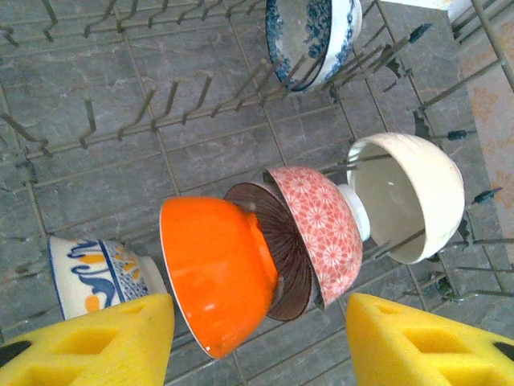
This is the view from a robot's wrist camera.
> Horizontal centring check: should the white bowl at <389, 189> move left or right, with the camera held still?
Left.
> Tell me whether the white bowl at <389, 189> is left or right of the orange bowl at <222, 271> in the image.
Right.
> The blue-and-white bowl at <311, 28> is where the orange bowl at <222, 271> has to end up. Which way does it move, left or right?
Right.
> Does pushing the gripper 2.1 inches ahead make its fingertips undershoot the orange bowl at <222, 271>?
Yes.
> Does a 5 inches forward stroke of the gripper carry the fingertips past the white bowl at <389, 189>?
No.
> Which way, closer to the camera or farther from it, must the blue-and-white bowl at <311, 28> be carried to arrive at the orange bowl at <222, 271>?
Closer.
